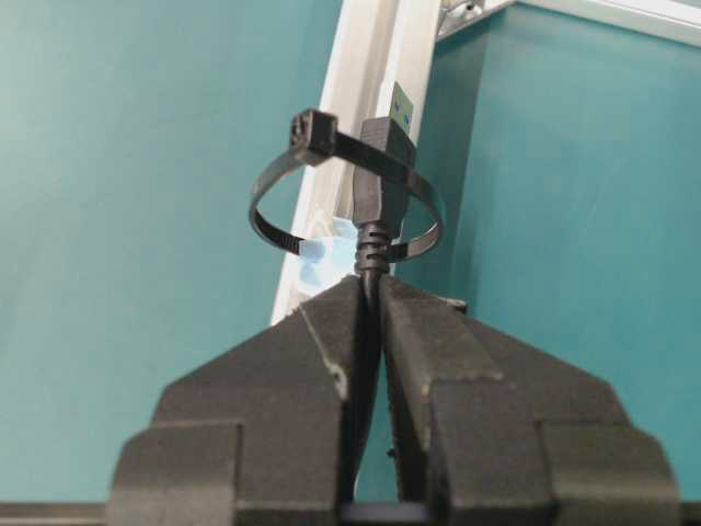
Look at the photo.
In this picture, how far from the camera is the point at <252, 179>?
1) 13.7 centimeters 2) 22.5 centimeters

2) 22.5 centimeters

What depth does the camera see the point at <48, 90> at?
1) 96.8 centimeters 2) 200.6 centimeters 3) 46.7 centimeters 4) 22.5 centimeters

4) 22.5 centimeters

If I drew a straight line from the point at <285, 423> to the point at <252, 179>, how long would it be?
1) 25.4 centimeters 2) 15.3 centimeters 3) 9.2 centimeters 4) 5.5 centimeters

2) 15.3 centimeters

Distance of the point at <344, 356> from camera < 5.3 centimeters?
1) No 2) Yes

1) No

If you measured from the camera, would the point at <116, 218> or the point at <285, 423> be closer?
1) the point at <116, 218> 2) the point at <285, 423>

2) the point at <285, 423>

